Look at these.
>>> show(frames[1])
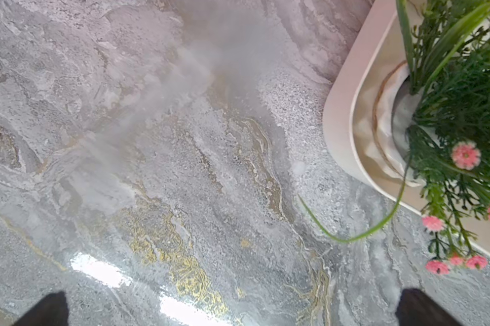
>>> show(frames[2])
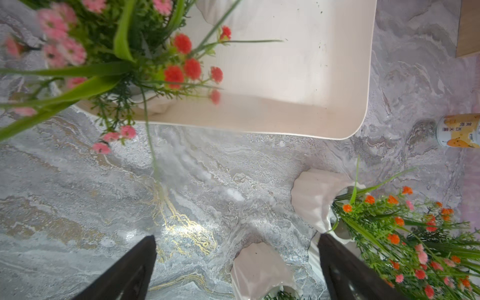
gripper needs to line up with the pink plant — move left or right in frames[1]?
right
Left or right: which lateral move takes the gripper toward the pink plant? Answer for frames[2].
left
